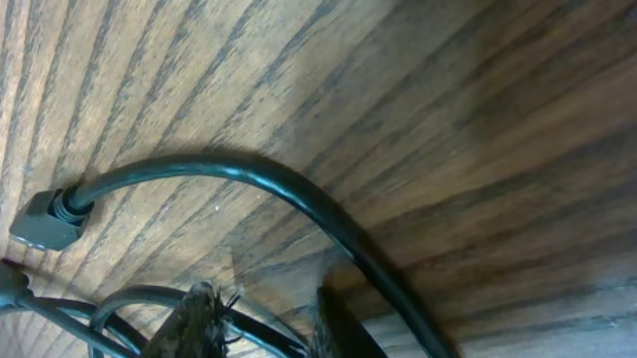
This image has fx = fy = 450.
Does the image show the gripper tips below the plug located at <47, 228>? yes
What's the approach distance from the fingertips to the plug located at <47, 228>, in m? 0.031 metres
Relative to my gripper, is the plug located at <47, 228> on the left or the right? left
